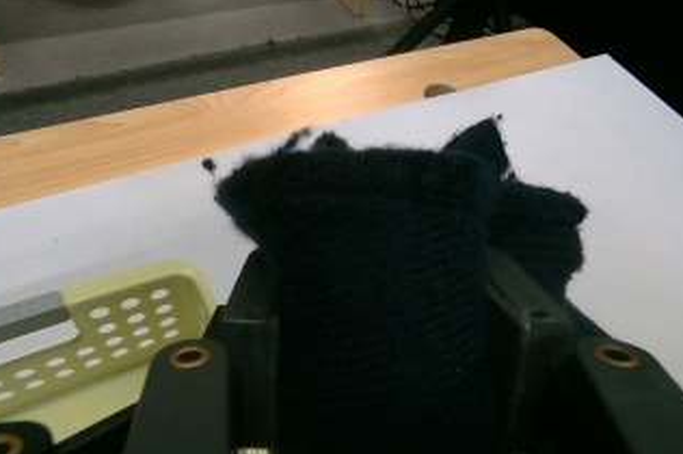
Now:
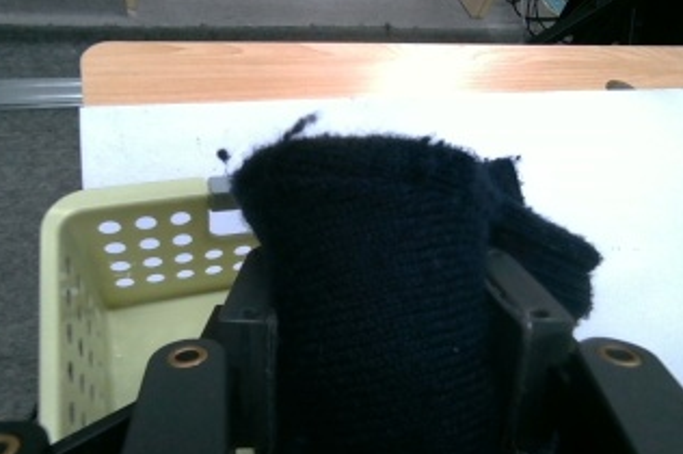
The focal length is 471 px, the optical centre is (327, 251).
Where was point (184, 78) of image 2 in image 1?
out of view
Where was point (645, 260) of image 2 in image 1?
hidden
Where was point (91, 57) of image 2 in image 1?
out of view
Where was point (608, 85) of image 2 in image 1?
[426, 91]
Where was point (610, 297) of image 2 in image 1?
hidden
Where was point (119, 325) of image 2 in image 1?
out of view
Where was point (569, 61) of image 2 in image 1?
[385, 74]
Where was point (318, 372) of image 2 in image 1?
moved
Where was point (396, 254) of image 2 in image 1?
moved
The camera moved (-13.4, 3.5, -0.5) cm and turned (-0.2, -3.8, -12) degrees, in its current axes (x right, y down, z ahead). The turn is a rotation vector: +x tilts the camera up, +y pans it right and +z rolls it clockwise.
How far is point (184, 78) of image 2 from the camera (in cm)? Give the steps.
Same point in image 1: out of view, so can't triangulate
Depth ≈ 38.3 cm
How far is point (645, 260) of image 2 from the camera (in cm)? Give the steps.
Same point in image 1: hidden, so can't triangulate
Depth ≈ 36.6 cm
